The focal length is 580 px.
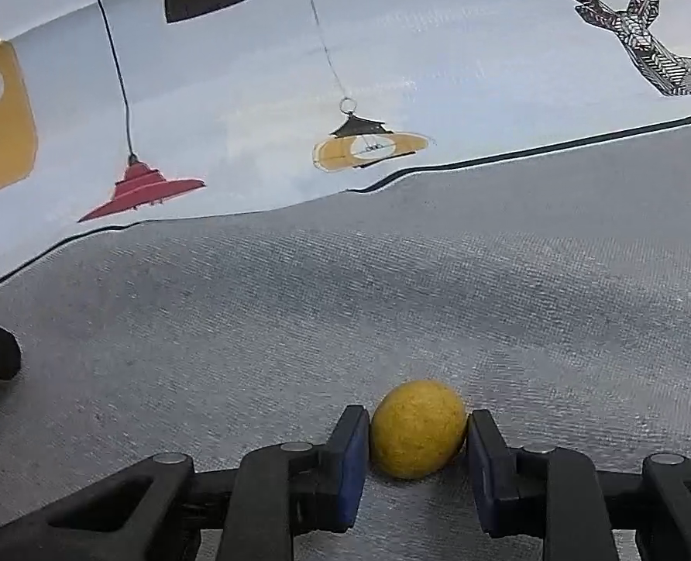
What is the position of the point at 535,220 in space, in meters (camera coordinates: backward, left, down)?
(-0.225, -0.076, -0.024)

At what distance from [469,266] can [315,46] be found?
0.218 m

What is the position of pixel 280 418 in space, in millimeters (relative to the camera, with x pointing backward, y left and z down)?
(-168, 20, 40)

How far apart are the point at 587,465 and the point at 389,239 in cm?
15.0

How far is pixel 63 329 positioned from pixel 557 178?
0.736 ft

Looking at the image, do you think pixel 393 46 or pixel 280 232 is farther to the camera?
pixel 393 46

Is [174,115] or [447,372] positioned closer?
[447,372]

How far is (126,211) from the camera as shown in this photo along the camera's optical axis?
29.9cm

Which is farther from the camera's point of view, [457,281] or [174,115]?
[174,115]

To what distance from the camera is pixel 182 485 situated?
0.086 m

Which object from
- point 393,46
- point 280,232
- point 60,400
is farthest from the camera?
point 393,46

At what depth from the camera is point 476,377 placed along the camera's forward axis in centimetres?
16.6

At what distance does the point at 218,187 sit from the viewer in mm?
299

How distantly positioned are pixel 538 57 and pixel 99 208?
293mm

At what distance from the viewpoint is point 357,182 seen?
10.75 inches

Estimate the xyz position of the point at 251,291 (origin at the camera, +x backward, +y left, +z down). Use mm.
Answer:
(-214, 35, 4)

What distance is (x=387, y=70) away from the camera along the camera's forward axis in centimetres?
35.4

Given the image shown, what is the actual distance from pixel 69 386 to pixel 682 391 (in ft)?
0.667

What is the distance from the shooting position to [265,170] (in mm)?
302

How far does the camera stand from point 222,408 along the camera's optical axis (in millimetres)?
174

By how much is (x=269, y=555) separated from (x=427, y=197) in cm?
20.2

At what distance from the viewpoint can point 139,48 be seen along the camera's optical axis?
336 mm

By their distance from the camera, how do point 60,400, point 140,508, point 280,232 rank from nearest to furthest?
point 140,508 → point 60,400 → point 280,232
